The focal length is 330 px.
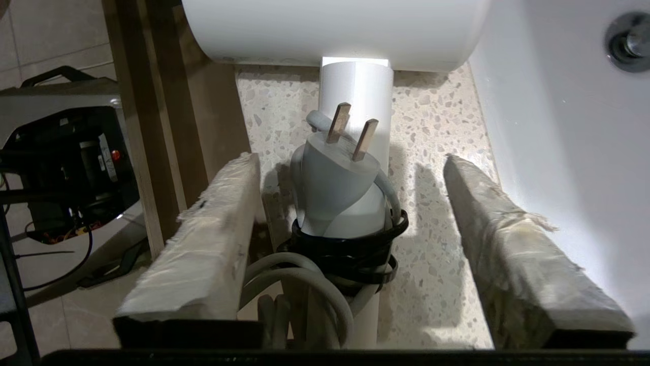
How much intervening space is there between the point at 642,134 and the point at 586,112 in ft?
0.173

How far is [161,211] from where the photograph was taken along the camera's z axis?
2.017ft

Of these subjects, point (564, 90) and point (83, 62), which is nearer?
point (564, 90)

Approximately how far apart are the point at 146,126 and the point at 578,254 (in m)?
0.708

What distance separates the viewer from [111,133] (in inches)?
30.60

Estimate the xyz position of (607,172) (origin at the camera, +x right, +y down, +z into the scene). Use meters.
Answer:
(0.265, -0.011, 0.300)

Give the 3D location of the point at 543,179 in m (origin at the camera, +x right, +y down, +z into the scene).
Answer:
(0.211, -0.004, 0.311)

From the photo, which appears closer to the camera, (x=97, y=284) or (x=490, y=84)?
(x=490, y=84)

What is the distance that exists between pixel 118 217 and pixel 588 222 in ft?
2.852

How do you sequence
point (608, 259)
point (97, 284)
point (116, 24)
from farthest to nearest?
1. point (97, 284)
2. point (116, 24)
3. point (608, 259)

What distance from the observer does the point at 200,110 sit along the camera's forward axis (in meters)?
0.722

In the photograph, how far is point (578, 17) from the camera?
0.998ft

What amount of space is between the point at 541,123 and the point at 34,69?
55.68 inches

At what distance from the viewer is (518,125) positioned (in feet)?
1.030

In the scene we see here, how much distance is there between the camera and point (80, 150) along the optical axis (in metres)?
0.804

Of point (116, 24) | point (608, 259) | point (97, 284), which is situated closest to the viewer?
point (608, 259)

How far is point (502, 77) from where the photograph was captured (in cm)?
31.3

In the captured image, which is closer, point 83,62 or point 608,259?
point 608,259

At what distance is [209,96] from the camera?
72.4cm

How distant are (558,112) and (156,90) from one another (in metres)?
0.699

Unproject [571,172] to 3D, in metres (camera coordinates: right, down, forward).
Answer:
(0.235, -0.011, 0.306)

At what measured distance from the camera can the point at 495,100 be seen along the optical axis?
0.316 meters

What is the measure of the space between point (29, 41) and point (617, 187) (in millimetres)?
1527
